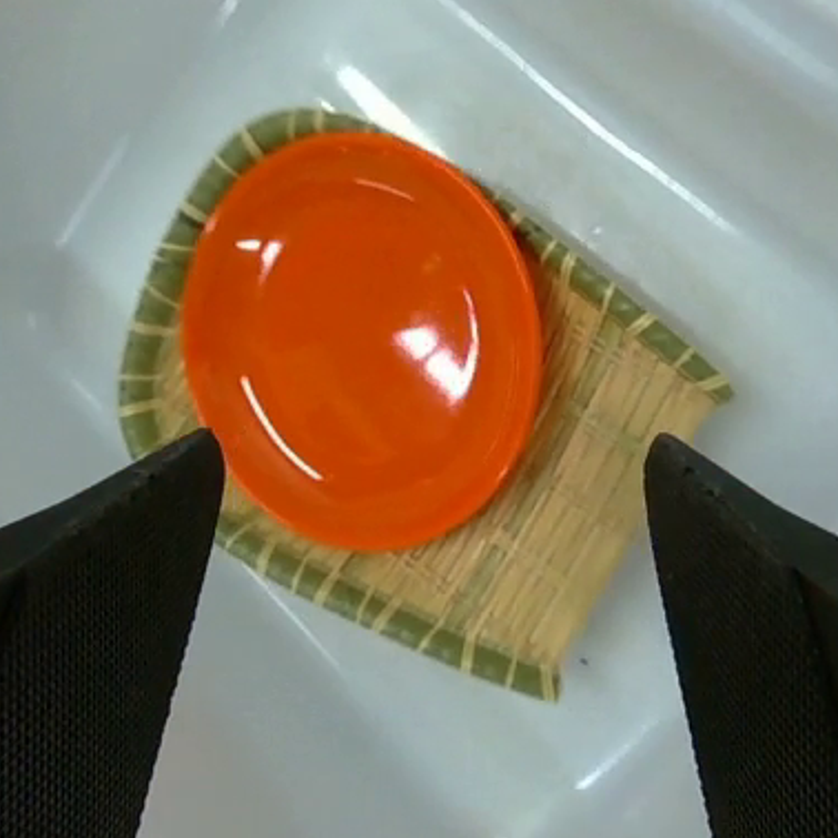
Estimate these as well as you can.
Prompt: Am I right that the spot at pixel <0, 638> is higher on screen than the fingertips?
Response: No.

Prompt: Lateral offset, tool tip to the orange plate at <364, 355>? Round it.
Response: Something like 3 cm to the left.

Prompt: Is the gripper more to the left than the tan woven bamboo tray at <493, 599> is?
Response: Yes

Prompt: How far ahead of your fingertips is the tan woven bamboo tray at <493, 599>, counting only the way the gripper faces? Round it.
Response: 5 cm more.

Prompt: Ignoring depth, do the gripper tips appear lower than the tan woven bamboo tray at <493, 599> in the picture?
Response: No.

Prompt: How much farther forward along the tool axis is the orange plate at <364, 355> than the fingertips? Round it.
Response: Close to 12 cm.

